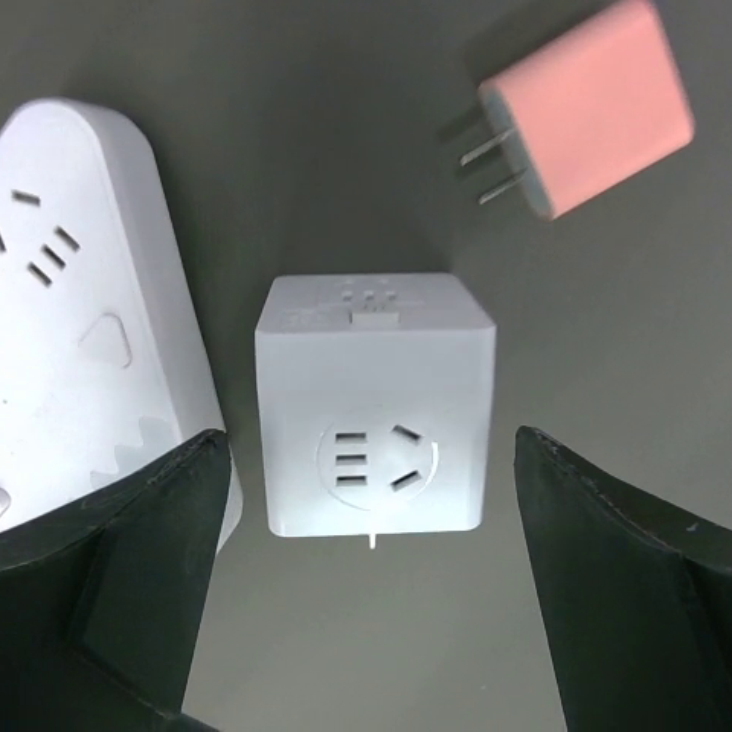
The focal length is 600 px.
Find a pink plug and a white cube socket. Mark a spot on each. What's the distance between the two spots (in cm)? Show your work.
Pink plug: at (590, 110), depth ≈ 15.4 cm
White cube socket: at (377, 362), depth ≈ 14.2 cm
Offset in the image plane ≈ 8.6 cm
Depth offset = 15.4 − 14.2 = 1.2 cm
Straight-line distance = √(offset in the image plane² + depth offset²) = √(8.6² + 1.2²) = 8.7 cm
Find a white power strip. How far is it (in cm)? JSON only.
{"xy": [41, 365], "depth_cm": 15.9}
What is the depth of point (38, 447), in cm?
16.5
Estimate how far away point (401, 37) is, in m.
0.169
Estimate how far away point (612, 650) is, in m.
0.086
